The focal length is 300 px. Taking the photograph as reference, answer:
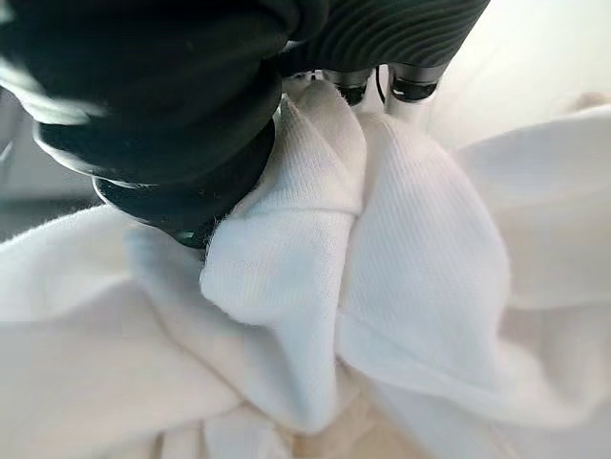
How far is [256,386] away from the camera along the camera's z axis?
7.2cm

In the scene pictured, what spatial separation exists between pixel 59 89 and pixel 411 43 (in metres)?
0.085

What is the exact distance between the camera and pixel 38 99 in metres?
0.048

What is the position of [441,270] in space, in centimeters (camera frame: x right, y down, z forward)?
(3.1, 0.5, 6.2)

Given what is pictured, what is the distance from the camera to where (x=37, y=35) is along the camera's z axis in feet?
0.125

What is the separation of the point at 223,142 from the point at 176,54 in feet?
0.057

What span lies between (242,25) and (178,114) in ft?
0.059

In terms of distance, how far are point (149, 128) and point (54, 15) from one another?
0.062 ft

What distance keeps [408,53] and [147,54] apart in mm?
75

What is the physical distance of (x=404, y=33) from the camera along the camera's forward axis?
0.263ft

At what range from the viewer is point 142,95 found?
0.157 feet

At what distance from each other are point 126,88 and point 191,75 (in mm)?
10

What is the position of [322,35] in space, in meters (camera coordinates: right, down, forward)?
(0.008, -0.052, 0.075)

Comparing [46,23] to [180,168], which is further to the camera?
[180,168]

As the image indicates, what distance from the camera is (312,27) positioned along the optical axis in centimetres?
6.4

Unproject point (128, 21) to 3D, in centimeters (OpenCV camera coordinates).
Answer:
(-2.2, -3.0, 4.0)

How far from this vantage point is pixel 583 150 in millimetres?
81

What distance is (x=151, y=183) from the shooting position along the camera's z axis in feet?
0.203

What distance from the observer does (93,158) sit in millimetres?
57
